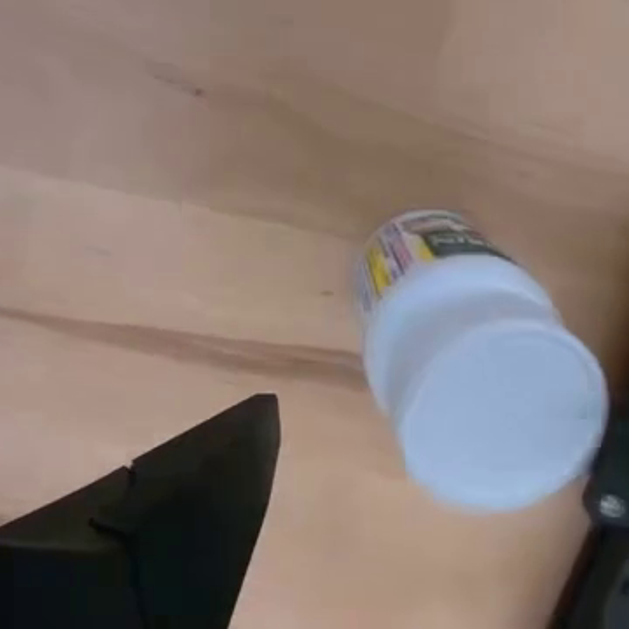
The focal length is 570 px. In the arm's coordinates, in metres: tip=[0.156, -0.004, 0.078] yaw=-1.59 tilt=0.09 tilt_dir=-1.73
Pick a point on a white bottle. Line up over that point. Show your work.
White bottle: at (484, 376)
Where the gripper would land: (455, 414)
Error right in the picture ≈ 0.005 m
Error up in the picture ≈ 0.008 m
Picture right, in the arm's axes = (cos(yaw), sin(yaw)) = (cos(-1.59), sin(-1.59)) = (-0.019, -1.000)
Picture up, in the arm's axes = (-sin(yaw), cos(yaw)) = (1.000, -0.019)
Move = error right × picture right + error up × picture up = 0.005 × (-0.019, -1.000) + 0.008 × (1.000, -0.019) = (0.008, -0.005) m
Goal = tip + move = (0.156, -0.004) + (0.008, -0.005) = (0.164, -0.009) m
Length of the move = √(0.008² + (-0.005)²) = 0.009 m
Lined up to begin with (within 0.02 m)? 0.009 < 0.02, so yes
